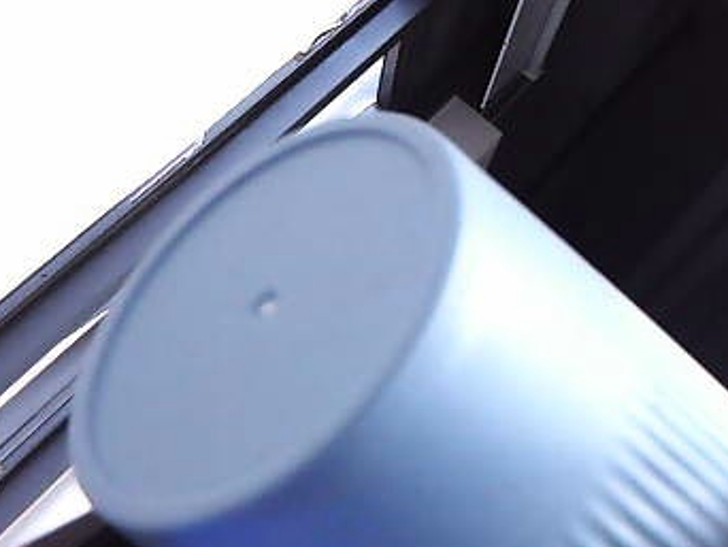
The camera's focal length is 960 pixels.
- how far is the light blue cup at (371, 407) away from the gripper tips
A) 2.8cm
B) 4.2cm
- B) 4.2cm
